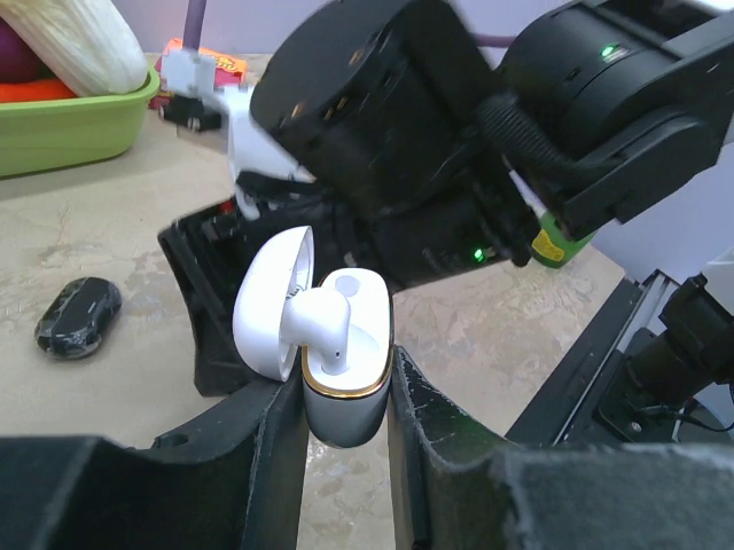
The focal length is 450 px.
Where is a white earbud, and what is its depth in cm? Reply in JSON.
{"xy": [317, 314], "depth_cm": 10.2}
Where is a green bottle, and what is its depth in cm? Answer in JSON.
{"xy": [554, 251], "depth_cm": 58.5}
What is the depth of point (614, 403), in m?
0.44
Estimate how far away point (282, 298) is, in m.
0.10
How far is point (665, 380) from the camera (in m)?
0.44
